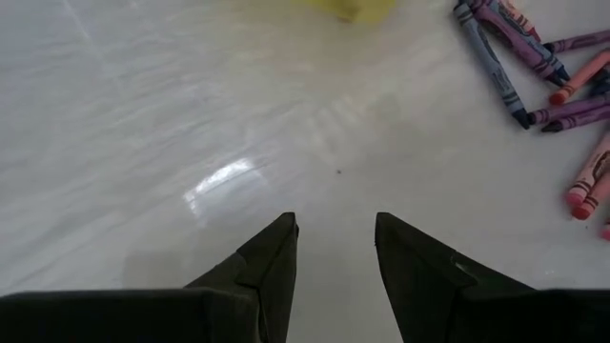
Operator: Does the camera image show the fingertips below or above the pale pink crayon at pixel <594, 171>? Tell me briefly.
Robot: In the camera image, the fingertips are below the pale pink crayon at pixel <594, 171>.
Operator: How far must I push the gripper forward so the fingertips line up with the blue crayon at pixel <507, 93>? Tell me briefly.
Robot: The blue crayon at pixel <507, 93>: 110mm.
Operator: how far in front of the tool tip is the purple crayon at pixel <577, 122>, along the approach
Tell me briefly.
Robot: 111mm or so.
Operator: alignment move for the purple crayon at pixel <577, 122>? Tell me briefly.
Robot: You'd go 172mm right and 18mm up.
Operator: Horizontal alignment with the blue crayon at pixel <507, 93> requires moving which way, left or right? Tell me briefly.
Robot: From what I can see, right.
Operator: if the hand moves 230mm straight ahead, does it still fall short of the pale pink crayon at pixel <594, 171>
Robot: Nope.
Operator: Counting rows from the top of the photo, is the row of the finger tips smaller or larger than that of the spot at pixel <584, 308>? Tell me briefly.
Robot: The row number is smaller for the finger tips.
